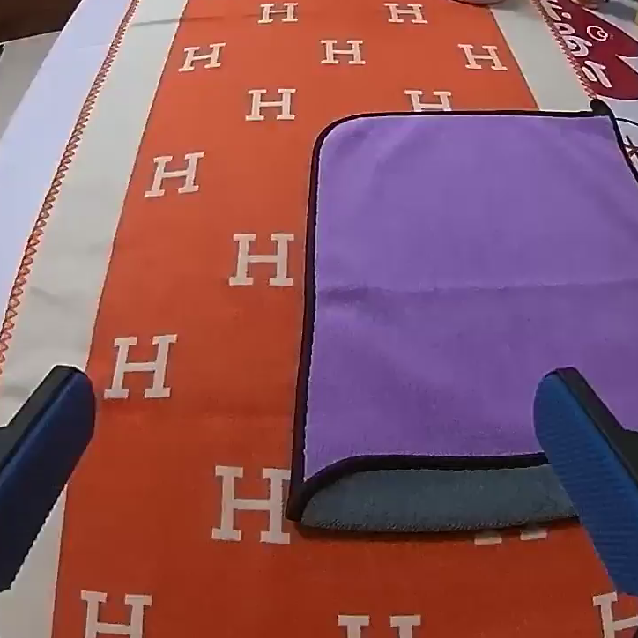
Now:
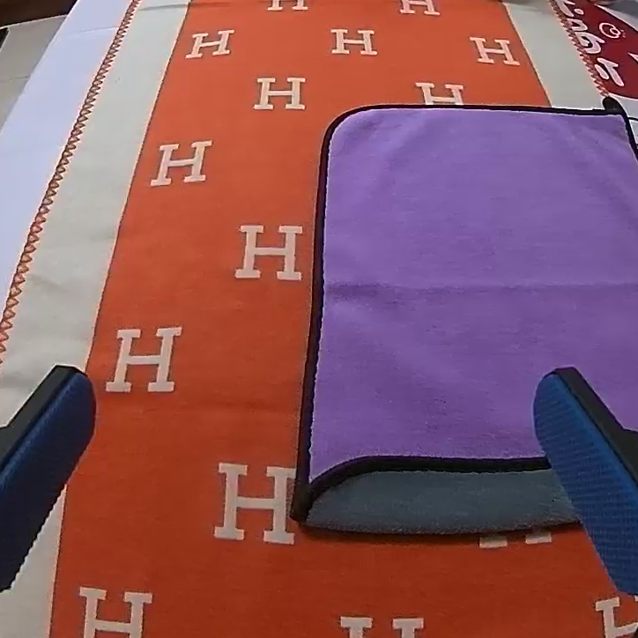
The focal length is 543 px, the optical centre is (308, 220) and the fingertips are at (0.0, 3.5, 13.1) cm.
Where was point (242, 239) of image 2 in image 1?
[235, 247]
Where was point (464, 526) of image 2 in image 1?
[460, 523]
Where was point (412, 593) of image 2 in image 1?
[409, 591]
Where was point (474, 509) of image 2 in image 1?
[469, 507]
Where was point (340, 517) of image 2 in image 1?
[335, 516]
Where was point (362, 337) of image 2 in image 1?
[355, 341]
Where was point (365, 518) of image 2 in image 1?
[359, 517]
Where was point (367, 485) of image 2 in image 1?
[361, 484]
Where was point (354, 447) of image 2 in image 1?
[347, 447]
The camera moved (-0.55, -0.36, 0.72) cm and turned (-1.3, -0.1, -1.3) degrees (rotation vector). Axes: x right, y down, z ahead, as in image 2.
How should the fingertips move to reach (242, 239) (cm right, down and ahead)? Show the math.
Same point in image 1: (235, 247)
Lens distortion: small
Corrected for the turn = (235, 247) rotated by (1.3, 0.1, 1.3) degrees = (236, 233)
Parallax in x = 236 - 242 = -6 px, too small to triangulate
Depth: about 39.0 cm
Right of the camera = (x - centre x) * depth / focal length = (242 - 308) * 39.0 / 543 = -4.7 cm
Down from the camera = (y - centre y) * depth / focal length = (239 - 220) * 39.0 / 543 = 1.4 cm
Offset = (right, down, depth) - fingertips = (-4.7, 1.4, 39.0) - (0.0, 3.5, 13.1) = (-4.7, -2.1, 25.9) cm
Between the fingers? no
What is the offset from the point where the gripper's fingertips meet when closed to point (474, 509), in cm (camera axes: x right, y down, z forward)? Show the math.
Same point in image 1: (469, 507)
Lens distortion: too large to triangulate
Depth: about 25.5 cm
Right of the camera: about 9.0 cm
Down from the camera: about 15.7 cm
Offset = (right, down, depth) - fingertips = (9.0, 15.7, 25.5) - (0.0, 3.5, 13.1) = (9.0, 12.2, 12.4) cm
Between the fingers? no
